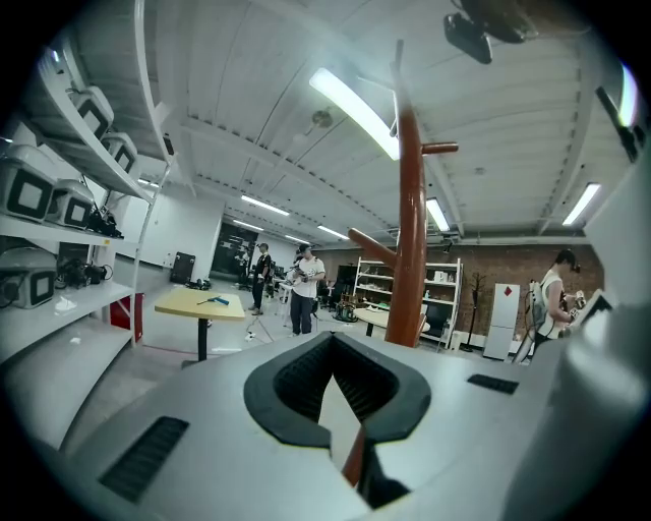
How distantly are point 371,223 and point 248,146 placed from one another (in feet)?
9.939

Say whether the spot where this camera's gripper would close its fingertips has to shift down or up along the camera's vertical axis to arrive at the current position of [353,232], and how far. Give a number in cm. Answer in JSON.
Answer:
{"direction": "up", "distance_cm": 8.9}

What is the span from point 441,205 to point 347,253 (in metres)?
3.587

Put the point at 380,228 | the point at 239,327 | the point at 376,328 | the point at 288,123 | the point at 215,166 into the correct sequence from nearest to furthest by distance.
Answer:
the point at 288,123 → the point at 239,327 → the point at 215,166 → the point at 376,328 → the point at 380,228

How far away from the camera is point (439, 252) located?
3507mm

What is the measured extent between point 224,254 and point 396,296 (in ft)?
19.972

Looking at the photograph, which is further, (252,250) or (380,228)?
(252,250)

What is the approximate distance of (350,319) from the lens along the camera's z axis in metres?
4.010

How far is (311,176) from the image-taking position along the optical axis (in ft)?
8.438

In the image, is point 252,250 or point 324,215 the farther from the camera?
point 252,250

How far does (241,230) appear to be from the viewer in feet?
16.669

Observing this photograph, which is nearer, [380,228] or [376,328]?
[376,328]

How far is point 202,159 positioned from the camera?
2.256m

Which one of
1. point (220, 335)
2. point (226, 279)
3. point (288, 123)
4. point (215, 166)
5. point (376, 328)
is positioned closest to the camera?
point (288, 123)

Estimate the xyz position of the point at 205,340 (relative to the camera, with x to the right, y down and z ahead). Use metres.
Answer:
(-1.016, 0.679, 0.983)

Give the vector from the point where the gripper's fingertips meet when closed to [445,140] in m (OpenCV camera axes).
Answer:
(1.337, -1.418, 1.142)

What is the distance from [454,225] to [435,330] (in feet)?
7.804

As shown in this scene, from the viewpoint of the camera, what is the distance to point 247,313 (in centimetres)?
289.6

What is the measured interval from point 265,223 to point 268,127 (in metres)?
3.707

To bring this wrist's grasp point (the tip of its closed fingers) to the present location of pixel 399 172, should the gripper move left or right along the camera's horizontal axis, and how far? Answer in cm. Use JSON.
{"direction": "right", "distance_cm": 107.1}

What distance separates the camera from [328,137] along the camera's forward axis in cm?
170.8

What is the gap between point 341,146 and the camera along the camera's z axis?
1.811 meters

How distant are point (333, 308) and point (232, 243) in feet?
13.931

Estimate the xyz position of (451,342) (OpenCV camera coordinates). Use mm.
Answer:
(2606, 1786, 2511)

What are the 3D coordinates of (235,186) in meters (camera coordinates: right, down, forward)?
(-2.355, -1.825, 3.330)

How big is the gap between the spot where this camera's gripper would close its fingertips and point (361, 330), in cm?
371.0

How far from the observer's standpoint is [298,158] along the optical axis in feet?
7.203
